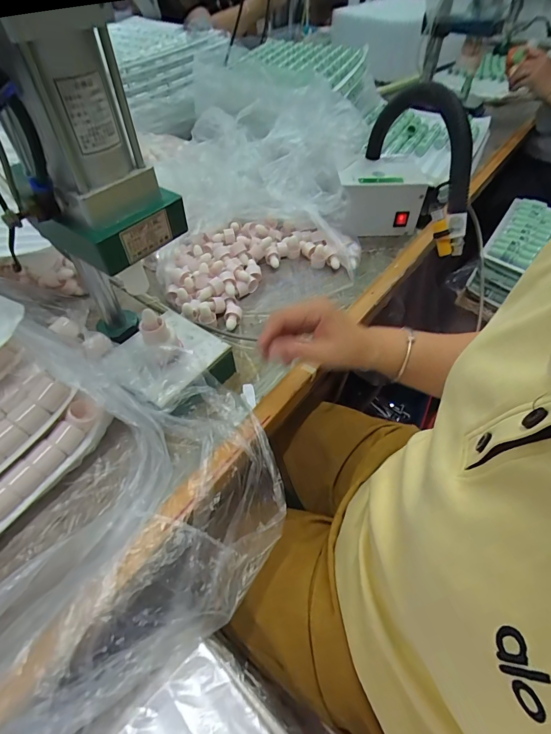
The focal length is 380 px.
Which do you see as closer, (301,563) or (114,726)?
(114,726)

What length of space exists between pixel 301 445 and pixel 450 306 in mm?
694

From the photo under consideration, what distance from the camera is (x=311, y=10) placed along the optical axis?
1.780 meters

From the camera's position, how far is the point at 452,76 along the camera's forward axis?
137.4cm

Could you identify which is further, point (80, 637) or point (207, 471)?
point (207, 471)

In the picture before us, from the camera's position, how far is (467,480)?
0.713 ft

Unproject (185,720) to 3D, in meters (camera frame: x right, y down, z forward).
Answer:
(-0.072, 0.283, 0.301)

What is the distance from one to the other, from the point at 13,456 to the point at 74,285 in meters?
0.337

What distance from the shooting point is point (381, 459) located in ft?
1.597

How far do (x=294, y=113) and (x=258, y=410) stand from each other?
62.4 cm

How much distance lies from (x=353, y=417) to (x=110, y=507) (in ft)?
1.128

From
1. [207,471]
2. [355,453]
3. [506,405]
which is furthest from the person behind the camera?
[355,453]

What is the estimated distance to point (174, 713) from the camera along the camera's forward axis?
0.303 metres

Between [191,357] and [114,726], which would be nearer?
[114,726]

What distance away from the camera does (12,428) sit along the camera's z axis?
1.229ft

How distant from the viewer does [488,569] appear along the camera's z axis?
0.570 feet

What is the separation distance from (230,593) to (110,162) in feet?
1.336

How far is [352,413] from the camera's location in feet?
1.877

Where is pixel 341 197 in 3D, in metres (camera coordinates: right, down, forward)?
(0.117, -0.300, 0.666)

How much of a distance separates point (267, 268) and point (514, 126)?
44.08 inches

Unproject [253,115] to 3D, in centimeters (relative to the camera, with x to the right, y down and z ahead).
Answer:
(-4.4, -51.2, 76.7)

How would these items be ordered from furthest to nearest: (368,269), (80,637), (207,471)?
1. (368,269)
2. (207,471)
3. (80,637)

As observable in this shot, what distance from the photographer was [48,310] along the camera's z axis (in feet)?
1.846
